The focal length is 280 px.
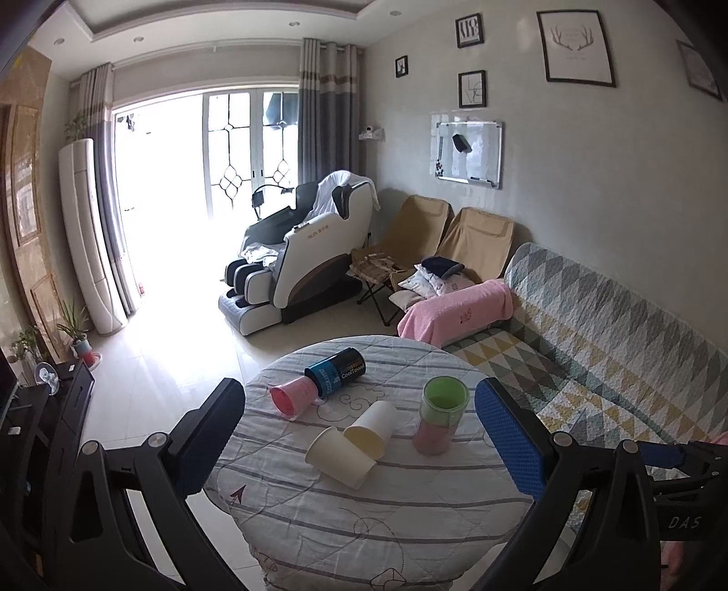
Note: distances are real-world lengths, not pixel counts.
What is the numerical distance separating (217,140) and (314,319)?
6.588ft

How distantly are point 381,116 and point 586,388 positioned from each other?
267.5 centimetres

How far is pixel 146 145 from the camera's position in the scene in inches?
73.38

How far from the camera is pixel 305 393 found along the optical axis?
47.1cm

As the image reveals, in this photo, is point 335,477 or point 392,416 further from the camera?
point 392,416

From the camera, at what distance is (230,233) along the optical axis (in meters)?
2.656

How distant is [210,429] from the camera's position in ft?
0.256

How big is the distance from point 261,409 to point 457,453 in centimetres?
36.1

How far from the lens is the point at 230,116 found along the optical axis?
2.117 metres

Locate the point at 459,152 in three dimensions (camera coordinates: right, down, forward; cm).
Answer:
(69.8, -100.2, 164.7)

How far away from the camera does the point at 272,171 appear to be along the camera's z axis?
2.599 meters

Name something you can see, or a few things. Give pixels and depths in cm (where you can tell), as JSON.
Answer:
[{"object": "round table", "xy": [410, 523], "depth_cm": 28.9}, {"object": "blue-black can", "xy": [337, 373], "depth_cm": 51.2}, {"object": "dark TV cabinet", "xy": [50, 409]}, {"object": "massage chair", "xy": [310, 255], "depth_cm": 189.5}, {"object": "pink towel", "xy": [460, 312], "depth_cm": 115.7}, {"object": "small pink cup", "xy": [289, 398], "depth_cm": 44.2}]

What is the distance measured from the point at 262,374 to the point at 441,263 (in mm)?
1335

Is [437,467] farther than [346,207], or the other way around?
[346,207]

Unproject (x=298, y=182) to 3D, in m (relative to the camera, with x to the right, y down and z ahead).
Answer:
(-0.569, -1.127, 2.511)

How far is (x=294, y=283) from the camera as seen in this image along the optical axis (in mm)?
1906

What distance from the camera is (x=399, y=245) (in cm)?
224.3

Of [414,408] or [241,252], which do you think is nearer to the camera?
[414,408]
